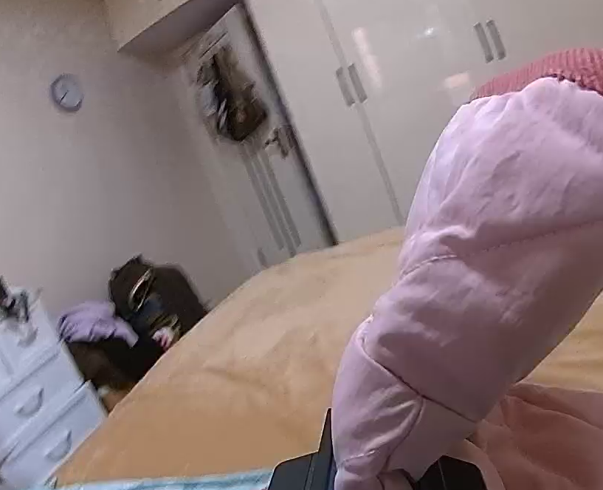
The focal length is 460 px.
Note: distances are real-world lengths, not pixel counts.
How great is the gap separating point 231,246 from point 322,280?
223.7 cm

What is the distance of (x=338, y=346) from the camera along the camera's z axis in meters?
0.828

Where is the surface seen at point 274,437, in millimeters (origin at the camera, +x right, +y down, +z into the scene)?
(-44, 270, 604)

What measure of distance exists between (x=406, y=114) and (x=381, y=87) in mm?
198

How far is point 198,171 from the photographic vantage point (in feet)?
11.061

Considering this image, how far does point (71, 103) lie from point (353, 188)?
1.768 metres

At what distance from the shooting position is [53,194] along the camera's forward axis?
213.7 centimetres

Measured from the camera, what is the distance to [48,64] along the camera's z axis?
88.13 inches

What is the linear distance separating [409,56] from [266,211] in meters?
1.551

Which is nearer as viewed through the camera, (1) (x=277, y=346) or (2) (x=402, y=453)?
(2) (x=402, y=453)

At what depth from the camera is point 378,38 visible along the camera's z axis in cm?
225.7

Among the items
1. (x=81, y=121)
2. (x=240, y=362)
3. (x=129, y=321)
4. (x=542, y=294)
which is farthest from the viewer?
(x=81, y=121)

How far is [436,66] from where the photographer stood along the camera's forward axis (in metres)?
2.199

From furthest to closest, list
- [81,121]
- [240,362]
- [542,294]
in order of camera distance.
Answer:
[81,121], [240,362], [542,294]

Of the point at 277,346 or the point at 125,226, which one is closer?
the point at 277,346

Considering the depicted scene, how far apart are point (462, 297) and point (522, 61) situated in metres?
2.448

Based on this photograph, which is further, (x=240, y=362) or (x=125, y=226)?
(x=125, y=226)

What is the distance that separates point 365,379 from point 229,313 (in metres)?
1.328

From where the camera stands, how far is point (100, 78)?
261.5 centimetres

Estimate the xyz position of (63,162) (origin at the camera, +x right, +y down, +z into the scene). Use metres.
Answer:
(-1.327, -0.491, 2.240)

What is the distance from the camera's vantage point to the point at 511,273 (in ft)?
0.237

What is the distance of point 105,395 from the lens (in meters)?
1.631

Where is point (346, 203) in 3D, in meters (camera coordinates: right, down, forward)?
(0.254, -0.239, 2.598)
